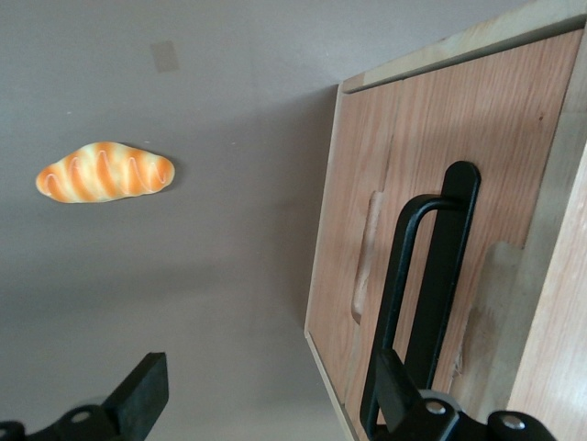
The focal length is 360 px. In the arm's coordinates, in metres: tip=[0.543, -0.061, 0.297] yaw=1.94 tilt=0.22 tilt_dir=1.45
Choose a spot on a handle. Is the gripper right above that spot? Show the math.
Handle: pixel (426, 303)
Going straight down, the gripper lands at: (238, 206)
Offset right in the image ~ 0.103 m
Offset up in the image ~ -0.013 m
Image right, in the arm's axes = (cos(yaw), sin(yaw)) = (cos(1.94), sin(1.94)) = (-0.361, 0.933)
Image up, in the arm's axes = (-sin(yaw), cos(yaw)) = (-0.933, -0.361)
Move = offset right * image right + offset up * image up = 0.103 * (-0.361, 0.933) + (-0.013) * (-0.933, -0.361) = (-0.025, 0.101) m
Goal = tip + move = (0.543, -0.061) + (-0.025, 0.101) = (0.518, 0.040) m
Length of the move = sqrt((-0.025)**2 + 0.101**2) = 0.104 m
Lined up (within 0.02 m)? 0.104 >= 0.02, so no
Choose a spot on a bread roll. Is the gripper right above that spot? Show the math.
Bread roll: pixel (106, 173)
Going straight down, the gripper lands at: (238, 206)
Offset right in the image ~ -0.135 m
Offset up in the image ~ 0.050 m
Image right, in the arm's axes = (cos(yaw), sin(yaw)) = (cos(1.94), sin(1.94)) = (-0.361, 0.933)
Image up, in the arm's axes = (-sin(yaw), cos(yaw)) = (-0.933, -0.361)
Move = offset right * image right + offset up * image up = -0.135 * (-0.361, 0.933) + 0.050 * (-0.933, -0.361) = (0.002, -0.144) m
Goal = tip + move = (0.543, -0.061) + (0.002, -0.144) = (0.545, -0.205) m
Length of the move = sqrt(0.002**2 + (-0.144)**2) = 0.144 m
Lined up (within 0.02 m)? 0.144 >= 0.02, so no
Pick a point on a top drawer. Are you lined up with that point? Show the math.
Top drawer: pixel (413, 203)
Going straight down, the gripper lands at: (238, 206)
Offset right in the image ~ 0.087 m
Offset up in the image ~ 0.052 m
Image right, in the arm's axes = (cos(yaw), sin(yaw)) = (cos(1.94), sin(1.94)) = (-0.361, 0.933)
Image up, in the arm's axes = (-sin(yaw), cos(yaw)) = (-0.933, -0.361)
Move = offset right * image right + offset up * image up = 0.087 * (-0.361, 0.933) + 0.052 * (-0.933, -0.361) = (-0.080, 0.062) m
Goal = tip + move = (0.543, -0.061) + (-0.080, 0.062) = (0.463, 0.001) m
Length of the move = sqrt((-0.080)**2 + 0.062**2) = 0.101 m
Lined up (within 0.02 m)? 0.101 >= 0.02, so no
